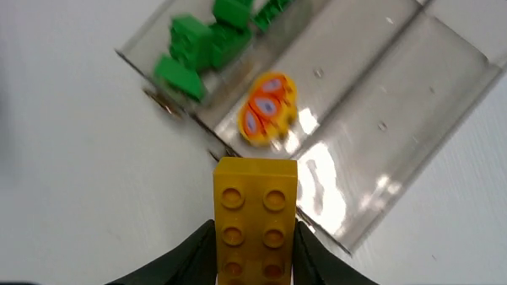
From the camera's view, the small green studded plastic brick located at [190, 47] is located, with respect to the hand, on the left.
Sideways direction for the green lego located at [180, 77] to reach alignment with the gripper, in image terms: right.
